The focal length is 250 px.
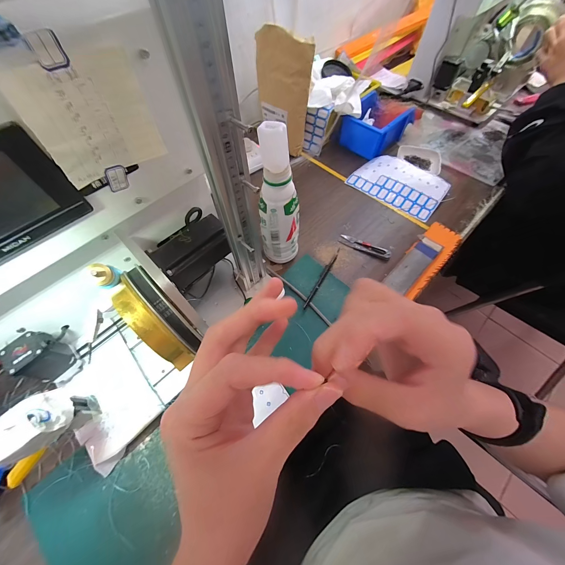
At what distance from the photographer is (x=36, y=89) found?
17.4 centimetres

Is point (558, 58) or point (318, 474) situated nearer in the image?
point (318, 474)

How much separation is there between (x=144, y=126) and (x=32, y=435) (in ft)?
1.015

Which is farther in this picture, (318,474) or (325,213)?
(325,213)

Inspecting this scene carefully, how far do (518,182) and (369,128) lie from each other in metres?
0.342

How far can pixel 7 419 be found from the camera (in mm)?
236

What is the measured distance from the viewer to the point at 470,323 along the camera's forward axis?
1.199 meters

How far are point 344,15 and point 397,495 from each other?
3.645 ft

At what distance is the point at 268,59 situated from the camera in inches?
20.41

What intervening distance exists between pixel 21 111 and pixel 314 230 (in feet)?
1.432

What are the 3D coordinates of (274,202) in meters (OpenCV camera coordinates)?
(-0.011, -0.115, 0.361)

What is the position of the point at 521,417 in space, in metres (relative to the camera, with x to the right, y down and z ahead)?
(0.219, 0.124, 0.236)

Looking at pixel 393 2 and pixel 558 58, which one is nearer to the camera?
pixel 558 58

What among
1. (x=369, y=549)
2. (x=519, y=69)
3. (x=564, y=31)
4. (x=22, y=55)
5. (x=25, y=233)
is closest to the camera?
(x=22, y=55)

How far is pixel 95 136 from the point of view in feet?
0.709

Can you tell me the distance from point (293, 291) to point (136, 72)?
34.7 centimetres

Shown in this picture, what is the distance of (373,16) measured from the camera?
761mm

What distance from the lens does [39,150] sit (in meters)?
0.199

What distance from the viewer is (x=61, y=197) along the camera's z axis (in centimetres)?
22.4

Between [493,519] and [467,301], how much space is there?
107.5 centimetres

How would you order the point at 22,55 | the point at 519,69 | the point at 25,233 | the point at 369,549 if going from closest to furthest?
the point at 22,55 < the point at 25,233 < the point at 369,549 < the point at 519,69

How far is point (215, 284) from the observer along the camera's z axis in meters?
0.450

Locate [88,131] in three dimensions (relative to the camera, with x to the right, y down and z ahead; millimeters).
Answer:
(-165, -128, 210)
